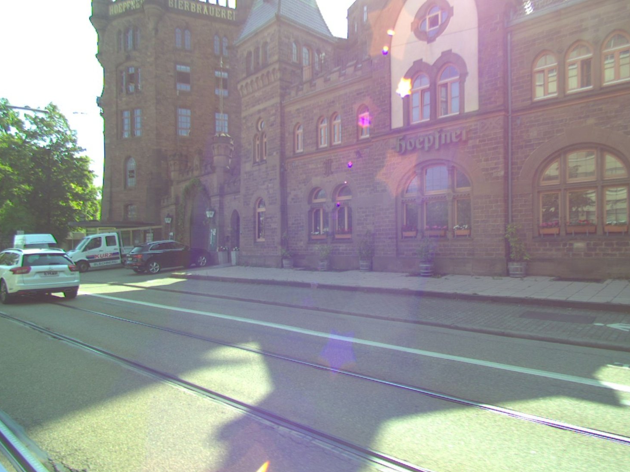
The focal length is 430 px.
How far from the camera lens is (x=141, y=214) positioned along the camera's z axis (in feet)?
111

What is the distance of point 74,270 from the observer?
11.3m

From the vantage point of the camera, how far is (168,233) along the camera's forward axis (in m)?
30.7

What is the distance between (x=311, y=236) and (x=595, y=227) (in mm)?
11119

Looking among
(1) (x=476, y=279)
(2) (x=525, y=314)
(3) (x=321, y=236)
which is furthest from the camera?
(3) (x=321, y=236)

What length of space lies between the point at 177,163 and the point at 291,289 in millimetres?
19865

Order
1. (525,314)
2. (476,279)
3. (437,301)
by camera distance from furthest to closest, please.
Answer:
(476,279) > (437,301) > (525,314)

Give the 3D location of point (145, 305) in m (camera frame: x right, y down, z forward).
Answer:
(-4.43, 1.77, 11.25)

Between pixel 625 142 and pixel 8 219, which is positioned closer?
pixel 625 142

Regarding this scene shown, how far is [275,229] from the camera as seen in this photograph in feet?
68.2

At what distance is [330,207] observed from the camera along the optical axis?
62.1 ft

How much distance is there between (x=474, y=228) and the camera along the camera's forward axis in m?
14.2

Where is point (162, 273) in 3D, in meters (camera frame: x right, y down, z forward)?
(-7.88, 1.93, 22.29)

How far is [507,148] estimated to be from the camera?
13777mm

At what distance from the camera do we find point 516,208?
13623 millimetres

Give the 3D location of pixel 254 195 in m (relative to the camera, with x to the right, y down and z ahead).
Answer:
(-3.11, -2.03, 22.17)

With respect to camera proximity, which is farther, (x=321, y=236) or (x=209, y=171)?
(x=209, y=171)

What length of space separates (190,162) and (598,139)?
29.0 metres

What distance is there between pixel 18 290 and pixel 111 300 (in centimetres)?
236

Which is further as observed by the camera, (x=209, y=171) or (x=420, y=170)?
(x=209, y=171)

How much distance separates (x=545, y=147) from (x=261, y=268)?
1329 centimetres

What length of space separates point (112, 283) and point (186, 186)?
11638 millimetres

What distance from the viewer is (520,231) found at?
1357 centimetres
